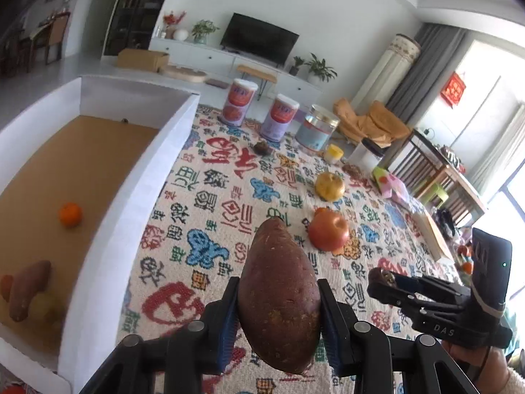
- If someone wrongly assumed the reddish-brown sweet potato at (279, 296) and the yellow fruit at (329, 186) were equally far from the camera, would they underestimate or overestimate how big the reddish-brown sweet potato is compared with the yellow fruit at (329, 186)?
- Overestimate
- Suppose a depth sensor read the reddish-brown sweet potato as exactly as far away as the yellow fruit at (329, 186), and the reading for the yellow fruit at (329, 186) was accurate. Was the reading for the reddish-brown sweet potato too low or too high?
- Too high
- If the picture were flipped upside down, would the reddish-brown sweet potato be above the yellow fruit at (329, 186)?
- Yes
